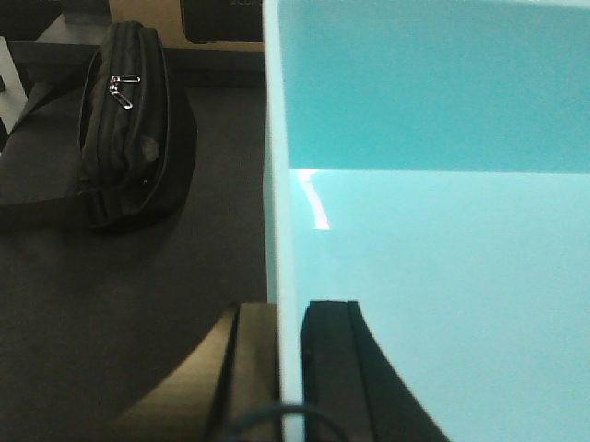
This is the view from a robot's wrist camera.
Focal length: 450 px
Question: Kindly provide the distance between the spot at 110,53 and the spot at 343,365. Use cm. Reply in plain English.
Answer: The direct distance between the spot at 110,53 and the spot at 343,365 works out to 66.9 cm.

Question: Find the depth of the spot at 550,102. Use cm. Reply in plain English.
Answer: The spot at 550,102 sits 22.6 cm from the camera.

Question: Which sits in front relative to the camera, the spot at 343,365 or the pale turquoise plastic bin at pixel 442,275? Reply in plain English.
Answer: Comparing the spot at 343,365 and the pale turquoise plastic bin at pixel 442,275, the smaller distance from the camera belongs to the spot at 343,365.

